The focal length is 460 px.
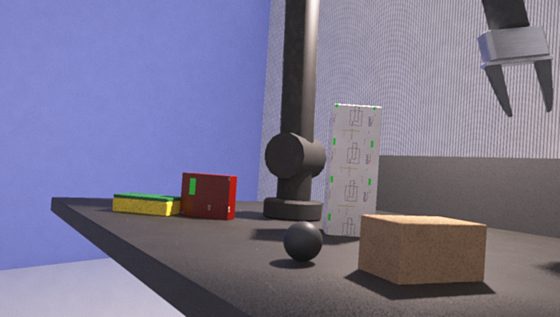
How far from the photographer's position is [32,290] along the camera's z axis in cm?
236.6

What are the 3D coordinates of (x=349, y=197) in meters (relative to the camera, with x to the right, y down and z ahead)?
(0.101, 0.056, 0.674)

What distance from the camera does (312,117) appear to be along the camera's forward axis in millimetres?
859

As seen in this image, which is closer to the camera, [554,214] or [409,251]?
[409,251]

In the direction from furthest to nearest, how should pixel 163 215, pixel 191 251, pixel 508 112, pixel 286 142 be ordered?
pixel 286 142
pixel 163 215
pixel 508 112
pixel 191 251

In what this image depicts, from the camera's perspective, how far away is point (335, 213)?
26.53 inches

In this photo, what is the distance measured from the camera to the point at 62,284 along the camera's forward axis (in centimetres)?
251.1

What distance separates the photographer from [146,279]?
0.442 m

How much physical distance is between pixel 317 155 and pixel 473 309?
541 mm

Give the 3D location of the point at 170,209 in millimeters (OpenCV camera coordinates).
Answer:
(-182, 85, 772)

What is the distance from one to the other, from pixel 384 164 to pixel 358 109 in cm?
55.5

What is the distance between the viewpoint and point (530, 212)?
88.3 centimetres

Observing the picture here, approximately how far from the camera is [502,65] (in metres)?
0.682

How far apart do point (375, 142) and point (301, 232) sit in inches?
10.69

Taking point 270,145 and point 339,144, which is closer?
point 339,144

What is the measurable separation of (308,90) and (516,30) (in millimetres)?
347

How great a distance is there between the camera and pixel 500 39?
0.673 m
